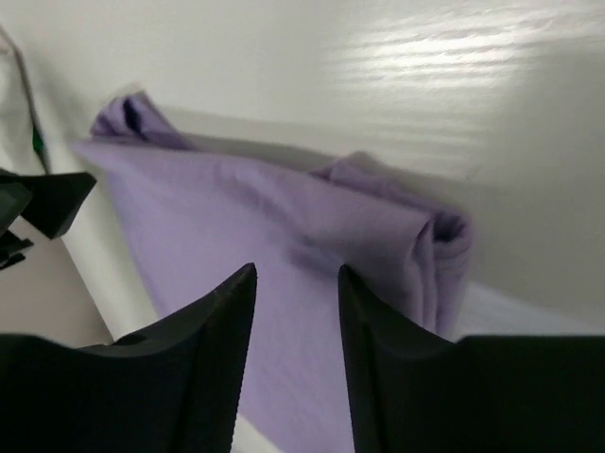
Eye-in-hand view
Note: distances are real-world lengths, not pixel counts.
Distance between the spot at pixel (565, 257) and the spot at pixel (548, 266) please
approximately 6 millimetres

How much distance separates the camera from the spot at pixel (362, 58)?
approximately 118 millimetres

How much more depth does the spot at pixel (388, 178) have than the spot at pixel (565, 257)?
approximately 26 millimetres

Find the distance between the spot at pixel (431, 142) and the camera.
approximately 115 millimetres

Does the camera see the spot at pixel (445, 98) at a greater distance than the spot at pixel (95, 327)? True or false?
false

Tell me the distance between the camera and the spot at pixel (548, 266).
approximately 107 millimetres

